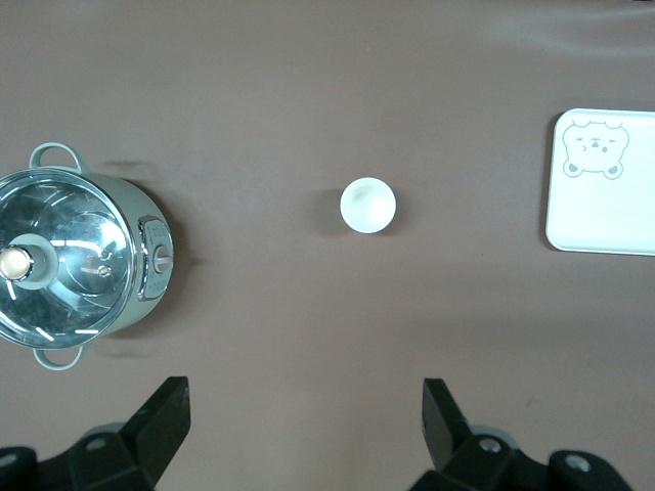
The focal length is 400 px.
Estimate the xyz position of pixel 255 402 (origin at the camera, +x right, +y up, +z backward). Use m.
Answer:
(-0.126, -0.256, -0.663)

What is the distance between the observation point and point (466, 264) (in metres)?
0.639

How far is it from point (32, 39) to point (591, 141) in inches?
35.73

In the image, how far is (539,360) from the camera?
645 millimetres

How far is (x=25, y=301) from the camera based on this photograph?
0.543 meters

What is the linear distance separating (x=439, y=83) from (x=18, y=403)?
0.882m

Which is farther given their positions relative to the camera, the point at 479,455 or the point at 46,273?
the point at 46,273

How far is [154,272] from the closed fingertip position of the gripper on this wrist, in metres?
0.458

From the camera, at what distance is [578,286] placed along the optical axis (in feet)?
2.086

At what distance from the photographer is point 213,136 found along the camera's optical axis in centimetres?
63.9

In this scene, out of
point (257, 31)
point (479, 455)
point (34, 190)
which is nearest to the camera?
point (479, 455)

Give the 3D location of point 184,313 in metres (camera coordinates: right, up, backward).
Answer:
(-0.243, -0.106, -0.658)

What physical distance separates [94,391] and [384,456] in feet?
1.652

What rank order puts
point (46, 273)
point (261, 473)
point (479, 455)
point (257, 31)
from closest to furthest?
point (479, 455)
point (46, 273)
point (257, 31)
point (261, 473)

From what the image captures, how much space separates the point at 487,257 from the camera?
63.7cm

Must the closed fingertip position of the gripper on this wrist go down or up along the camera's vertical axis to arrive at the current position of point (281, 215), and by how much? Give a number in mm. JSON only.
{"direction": "up", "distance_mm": 118}

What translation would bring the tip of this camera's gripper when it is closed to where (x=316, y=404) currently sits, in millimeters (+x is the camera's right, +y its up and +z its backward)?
(-13, -196, -496)

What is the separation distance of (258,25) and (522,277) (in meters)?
0.585

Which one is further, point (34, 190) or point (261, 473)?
point (261, 473)

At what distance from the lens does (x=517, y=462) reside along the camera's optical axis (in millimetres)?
101

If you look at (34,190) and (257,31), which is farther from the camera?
(257,31)

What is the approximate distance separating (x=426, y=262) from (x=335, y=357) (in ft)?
0.708

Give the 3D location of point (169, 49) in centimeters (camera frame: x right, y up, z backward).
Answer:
(-25.9, 32.2, -63.2)

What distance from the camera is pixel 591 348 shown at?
0.641 meters

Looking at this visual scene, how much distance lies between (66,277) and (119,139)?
0.775 ft

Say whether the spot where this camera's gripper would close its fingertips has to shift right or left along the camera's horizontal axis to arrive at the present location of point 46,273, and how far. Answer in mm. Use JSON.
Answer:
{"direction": "left", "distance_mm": 347}

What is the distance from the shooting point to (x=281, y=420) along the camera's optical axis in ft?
2.177
